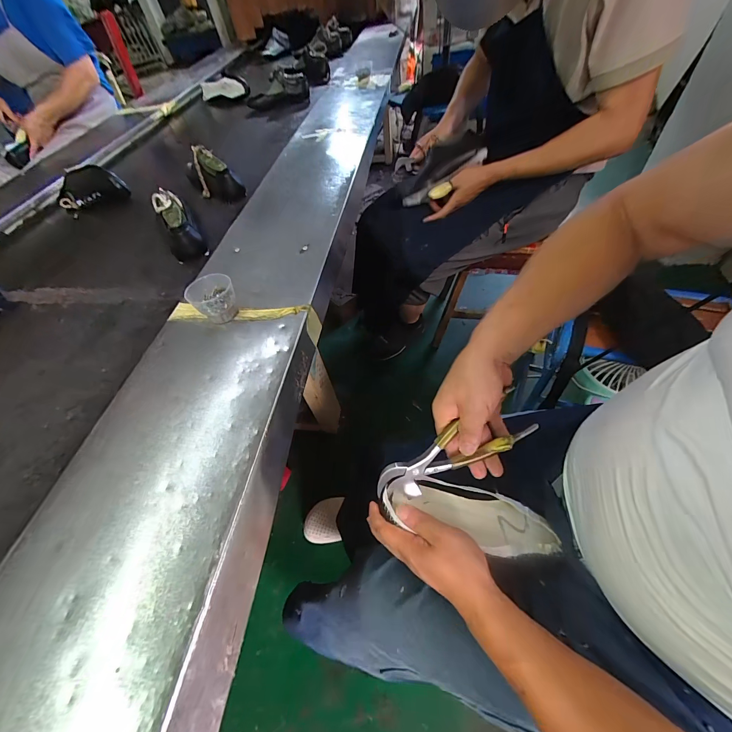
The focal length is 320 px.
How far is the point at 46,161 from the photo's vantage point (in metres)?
1.313

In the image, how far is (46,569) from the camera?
0.995ft

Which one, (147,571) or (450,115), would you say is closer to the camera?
(147,571)

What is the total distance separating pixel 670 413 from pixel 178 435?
483 mm

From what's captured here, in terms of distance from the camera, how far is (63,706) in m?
0.245

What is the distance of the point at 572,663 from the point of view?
0.273 metres

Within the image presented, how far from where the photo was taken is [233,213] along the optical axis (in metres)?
0.784

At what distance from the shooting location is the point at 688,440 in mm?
246

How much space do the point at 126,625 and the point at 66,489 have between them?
0.164 metres

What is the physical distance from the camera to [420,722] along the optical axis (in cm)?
70.5

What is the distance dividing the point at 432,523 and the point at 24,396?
0.619 metres

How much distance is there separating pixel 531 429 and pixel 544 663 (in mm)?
206

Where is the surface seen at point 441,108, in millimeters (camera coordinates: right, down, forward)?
(270, -915, 1149)

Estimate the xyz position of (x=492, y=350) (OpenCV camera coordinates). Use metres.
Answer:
(0.130, -0.015, 0.332)

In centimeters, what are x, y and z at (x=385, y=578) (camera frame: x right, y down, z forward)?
(2.4, 26.0, 39.6)

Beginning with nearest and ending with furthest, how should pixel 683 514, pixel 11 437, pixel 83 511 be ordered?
pixel 683 514 < pixel 83 511 < pixel 11 437

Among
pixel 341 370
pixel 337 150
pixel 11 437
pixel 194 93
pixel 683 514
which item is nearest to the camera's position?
pixel 683 514

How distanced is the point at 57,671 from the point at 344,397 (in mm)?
932

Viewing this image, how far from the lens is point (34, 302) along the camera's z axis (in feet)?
2.151

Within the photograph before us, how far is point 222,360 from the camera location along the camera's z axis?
433mm

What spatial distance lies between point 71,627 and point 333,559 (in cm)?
70.8

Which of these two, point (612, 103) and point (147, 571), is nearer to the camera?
point (147, 571)

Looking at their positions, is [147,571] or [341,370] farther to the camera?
[341,370]
